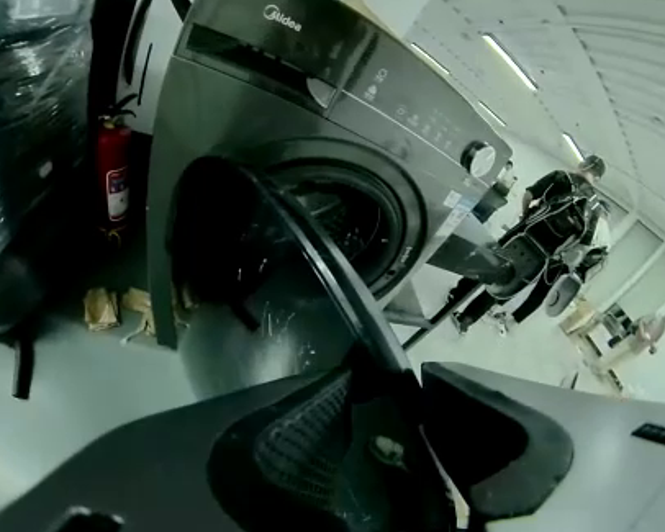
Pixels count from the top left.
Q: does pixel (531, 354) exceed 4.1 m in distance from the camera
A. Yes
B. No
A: B.
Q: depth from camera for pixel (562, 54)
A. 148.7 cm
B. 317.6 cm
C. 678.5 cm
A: A.
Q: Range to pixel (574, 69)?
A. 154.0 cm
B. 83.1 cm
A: A.
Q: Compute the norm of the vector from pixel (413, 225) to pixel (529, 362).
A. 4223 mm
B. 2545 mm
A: B.
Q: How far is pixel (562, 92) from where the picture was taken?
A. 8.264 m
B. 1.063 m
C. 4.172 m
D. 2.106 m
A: D.
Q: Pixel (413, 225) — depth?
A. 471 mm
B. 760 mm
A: A.
